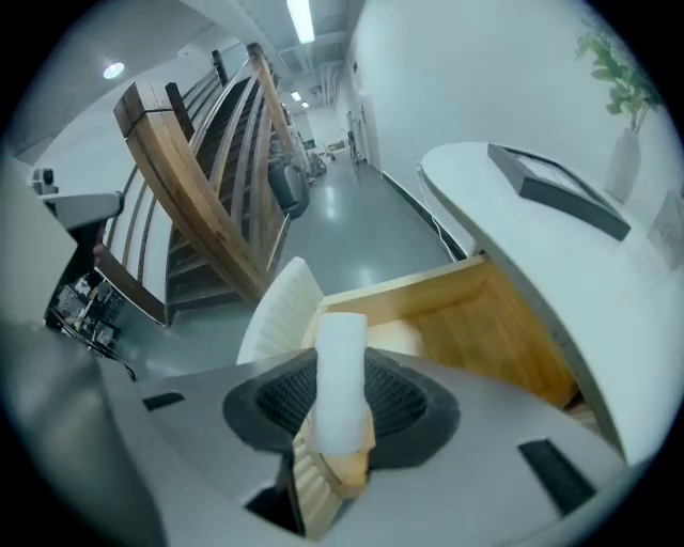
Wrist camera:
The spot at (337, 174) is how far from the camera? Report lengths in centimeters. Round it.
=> 278 centimeters.
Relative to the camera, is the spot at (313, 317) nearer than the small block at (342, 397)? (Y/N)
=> N.
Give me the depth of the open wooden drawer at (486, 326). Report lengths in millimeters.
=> 212 millimeters.
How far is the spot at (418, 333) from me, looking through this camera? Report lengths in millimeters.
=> 242 millimeters.
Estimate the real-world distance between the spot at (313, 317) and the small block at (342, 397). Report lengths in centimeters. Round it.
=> 12 centimeters.
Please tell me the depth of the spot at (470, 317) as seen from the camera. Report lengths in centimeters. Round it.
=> 23 centimeters.
